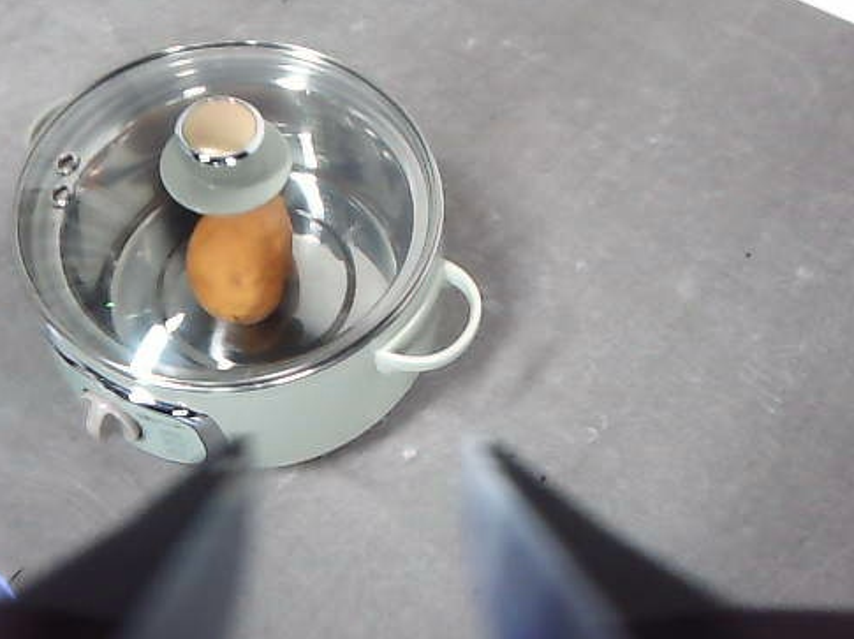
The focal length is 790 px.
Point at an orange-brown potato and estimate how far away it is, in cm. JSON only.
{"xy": [240, 259], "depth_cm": 47.7}
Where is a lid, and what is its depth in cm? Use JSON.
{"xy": [104, 231], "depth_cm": 51.2}
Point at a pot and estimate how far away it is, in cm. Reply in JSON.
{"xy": [166, 374], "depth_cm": 40.3}
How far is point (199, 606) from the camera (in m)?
0.10
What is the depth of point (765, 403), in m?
0.53
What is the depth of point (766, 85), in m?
0.68
